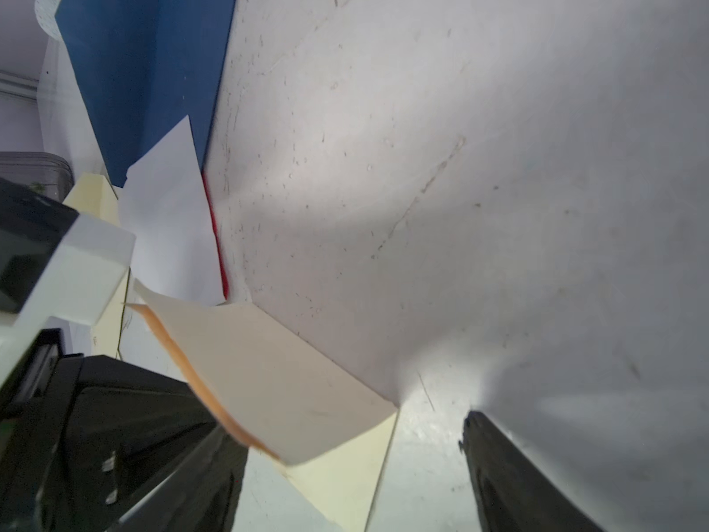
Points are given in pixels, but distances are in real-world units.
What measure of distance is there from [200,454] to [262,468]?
14.3cm

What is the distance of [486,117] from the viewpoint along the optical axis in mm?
95

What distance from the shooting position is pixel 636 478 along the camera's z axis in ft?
0.270

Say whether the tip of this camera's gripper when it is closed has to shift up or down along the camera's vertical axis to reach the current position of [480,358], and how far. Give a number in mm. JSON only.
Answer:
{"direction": "up", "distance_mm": 19}

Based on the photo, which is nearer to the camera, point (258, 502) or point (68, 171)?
point (258, 502)

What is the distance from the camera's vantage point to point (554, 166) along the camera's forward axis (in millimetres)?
86

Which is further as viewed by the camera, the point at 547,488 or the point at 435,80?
the point at 435,80

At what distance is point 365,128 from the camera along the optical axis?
12.2 centimetres

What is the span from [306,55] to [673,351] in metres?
0.164

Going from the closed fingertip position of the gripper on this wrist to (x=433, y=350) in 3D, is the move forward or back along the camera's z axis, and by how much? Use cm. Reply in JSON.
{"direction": "forward", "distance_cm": 1.8}

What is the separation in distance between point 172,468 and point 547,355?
0.613ft

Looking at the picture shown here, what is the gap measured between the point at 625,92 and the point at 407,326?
9.1 cm

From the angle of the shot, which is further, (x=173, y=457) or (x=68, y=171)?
(x=68, y=171)

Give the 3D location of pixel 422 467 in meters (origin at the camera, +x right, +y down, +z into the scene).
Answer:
(0.027, 0.076, 0.123)

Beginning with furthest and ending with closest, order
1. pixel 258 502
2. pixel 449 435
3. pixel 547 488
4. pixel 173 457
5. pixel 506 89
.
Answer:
pixel 258 502, pixel 173 457, pixel 449 435, pixel 506 89, pixel 547 488

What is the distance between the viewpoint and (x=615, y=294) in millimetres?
81

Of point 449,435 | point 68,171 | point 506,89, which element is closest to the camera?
point 506,89

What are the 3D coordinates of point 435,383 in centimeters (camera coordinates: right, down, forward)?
(3.1, 4.2, 11.5)

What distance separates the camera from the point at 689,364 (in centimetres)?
7.4

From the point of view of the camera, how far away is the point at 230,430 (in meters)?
0.084

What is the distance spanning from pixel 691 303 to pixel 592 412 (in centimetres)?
3.6

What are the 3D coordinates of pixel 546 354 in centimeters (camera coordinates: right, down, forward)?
(5.9, 2.5, 9.2)

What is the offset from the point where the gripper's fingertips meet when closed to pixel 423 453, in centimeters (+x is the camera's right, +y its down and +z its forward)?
(2.8, 2.2, 2.5)

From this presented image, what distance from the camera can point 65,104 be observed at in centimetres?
44.0

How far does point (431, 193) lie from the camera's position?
0.355ft

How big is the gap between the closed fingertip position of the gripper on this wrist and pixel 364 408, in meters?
0.028

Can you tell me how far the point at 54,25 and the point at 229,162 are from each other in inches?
7.09
